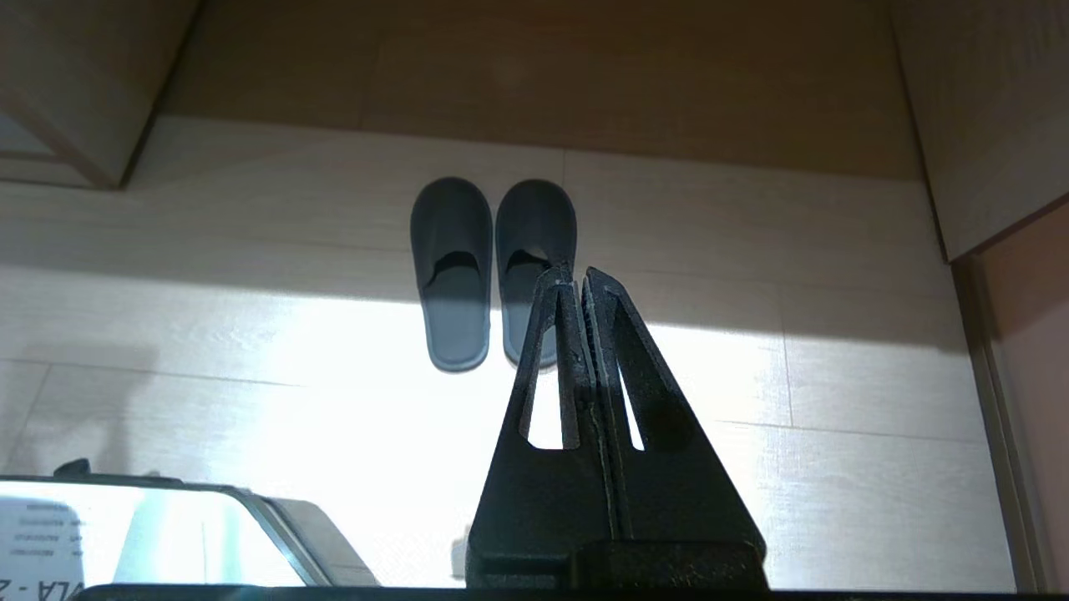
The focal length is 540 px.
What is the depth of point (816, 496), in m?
0.637
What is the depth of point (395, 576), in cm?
58.5
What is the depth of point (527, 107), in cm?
82.7
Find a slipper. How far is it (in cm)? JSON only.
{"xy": [451, 230], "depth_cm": 68.1}
